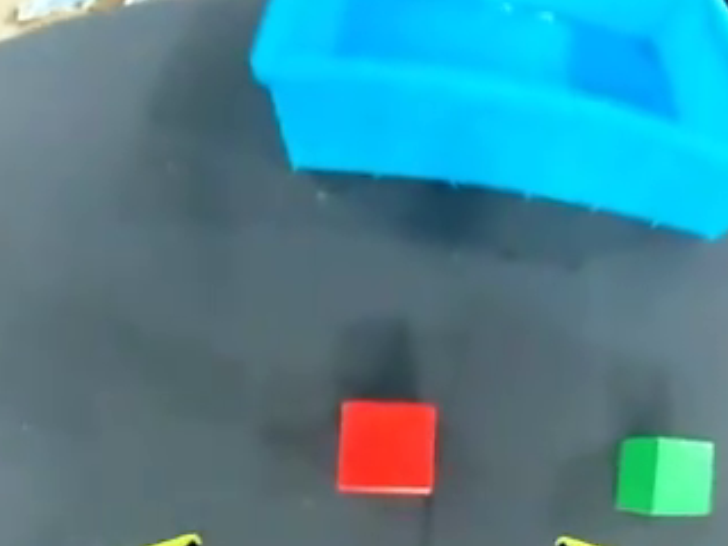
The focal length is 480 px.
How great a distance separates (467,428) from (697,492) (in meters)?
0.098

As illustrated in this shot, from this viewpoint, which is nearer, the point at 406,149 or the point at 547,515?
the point at 547,515

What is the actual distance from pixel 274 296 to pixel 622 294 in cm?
15.3

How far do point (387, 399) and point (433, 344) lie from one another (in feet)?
0.093

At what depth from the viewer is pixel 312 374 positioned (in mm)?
184

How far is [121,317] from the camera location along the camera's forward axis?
0.636 ft

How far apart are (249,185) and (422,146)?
0.263ft

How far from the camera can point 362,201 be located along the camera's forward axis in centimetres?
21.2

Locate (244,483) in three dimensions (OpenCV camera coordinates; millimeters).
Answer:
(-47, 79, 167)

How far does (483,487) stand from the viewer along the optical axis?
16.6cm

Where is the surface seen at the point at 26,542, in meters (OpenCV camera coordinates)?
(-0.158, 0.112, 0.153)

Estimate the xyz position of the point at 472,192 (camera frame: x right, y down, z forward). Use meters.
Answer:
(0.048, -0.038, 0.214)

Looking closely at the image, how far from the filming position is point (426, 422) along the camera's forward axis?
0.486ft

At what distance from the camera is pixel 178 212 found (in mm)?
213

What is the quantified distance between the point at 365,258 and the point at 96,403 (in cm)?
13.2

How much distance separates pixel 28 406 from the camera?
0.583ft

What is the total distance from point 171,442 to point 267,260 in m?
0.085

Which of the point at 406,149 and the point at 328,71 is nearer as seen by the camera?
the point at 328,71

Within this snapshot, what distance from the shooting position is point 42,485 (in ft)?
0.539

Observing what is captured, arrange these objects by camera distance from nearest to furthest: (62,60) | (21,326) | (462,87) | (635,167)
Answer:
(462,87) → (635,167) → (21,326) → (62,60)

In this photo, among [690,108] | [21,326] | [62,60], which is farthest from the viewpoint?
[62,60]

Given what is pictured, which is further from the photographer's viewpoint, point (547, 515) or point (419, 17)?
point (419, 17)

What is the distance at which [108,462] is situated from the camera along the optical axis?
17.0 centimetres
